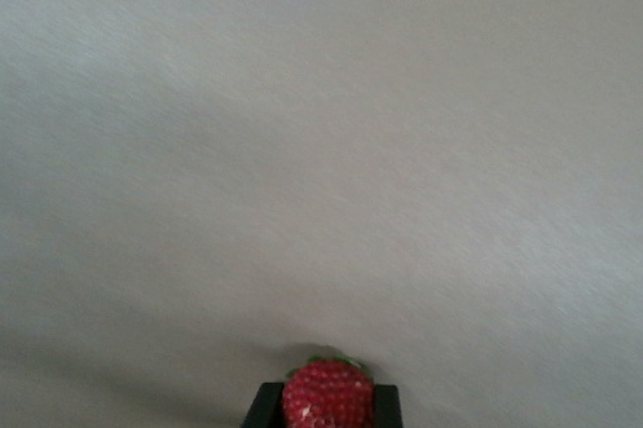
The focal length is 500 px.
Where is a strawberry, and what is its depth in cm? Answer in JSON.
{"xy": [326, 410], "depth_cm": 14.0}
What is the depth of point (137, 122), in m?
0.152
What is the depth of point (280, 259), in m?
0.158
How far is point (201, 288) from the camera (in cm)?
15.7
